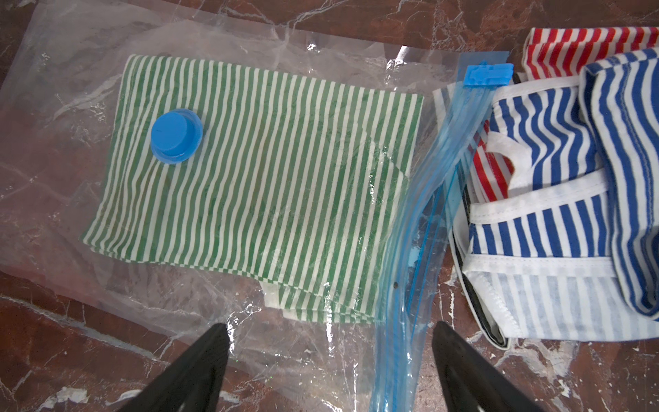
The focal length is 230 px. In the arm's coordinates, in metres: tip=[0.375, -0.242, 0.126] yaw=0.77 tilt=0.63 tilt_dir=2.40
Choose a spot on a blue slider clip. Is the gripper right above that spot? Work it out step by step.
Blue slider clip: at (484, 75)
Spot straight below the gripper: (334, 286)
Offset right in the picture ~ 0.118 m
Offset up in the picture ~ 0.153 m
Picture right, in the arm's axes = (cos(yaw), sin(yaw)) = (cos(0.77), sin(0.77)) = (0.718, 0.696)
Picture up, in the arm's axes = (-sin(yaw), cos(yaw)) = (-0.696, 0.718)
Move = offset right * picture right + offset up * picture up = 0.118 * (0.718, 0.696) + 0.153 * (-0.696, 0.718) = (-0.022, 0.192) m
New position = tip + move = (0.375, -0.242) + (-0.022, 0.192) = (0.353, -0.050) m
Distance to move = sqrt((-0.022)**2 + 0.192**2) = 0.193 m
Lined up (within 0.02 m)? 0.193 >= 0.02, so no
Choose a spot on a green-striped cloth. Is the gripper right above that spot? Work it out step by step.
Green-striped cloth: at (275, 208)
Spot straight below the gripper: (334, 286)
Offset right in the picture ~ -0.054 m
Offset up in the picture ~ 0.066 m
Picture right, in the arm's axes = (cos(yaw), sin(yaw)) = (cos(0.77), sin(0.77)) = (0.718, 0.696)
Picture up, in the arm's axes = (-sin(yaw), cos(yaw)) = (-0.696, 0.718)
Move = offset right * picture right + offset up * picture up = -0.054 * (0.718, 0.696) + 0.066 * (-0.696, 0.718) = (-0.085, 0.010) m
New position = tip + move = (0.375, -0.242) + (-0.085, 0.010) = (0.290, -0.232) m
Distance to move = sqrt((-0.085)**2 + 0.010**2) = 0.086 m
Lined up (within 0.02 m)? 0.086 >= 0.02, so no
